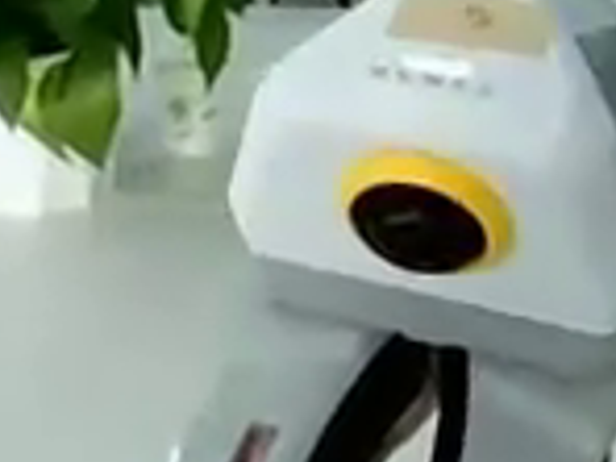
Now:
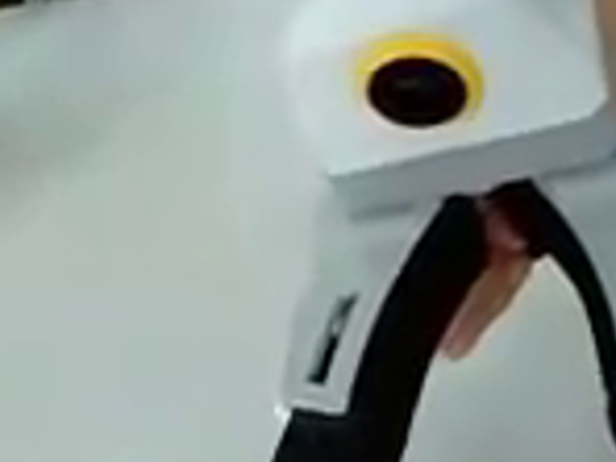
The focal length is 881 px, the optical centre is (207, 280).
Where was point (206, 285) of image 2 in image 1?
hidden
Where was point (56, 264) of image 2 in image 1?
hidden
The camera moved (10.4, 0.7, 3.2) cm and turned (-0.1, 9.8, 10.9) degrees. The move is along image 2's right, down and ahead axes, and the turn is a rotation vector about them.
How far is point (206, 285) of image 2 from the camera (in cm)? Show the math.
Match in image 1: hidden, so can't triangulate
Depth ≈ 44.5 cm
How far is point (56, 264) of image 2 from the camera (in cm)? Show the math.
Match in image 1: hidden, so can't triangulate
Depth ≈ 49.7 cm
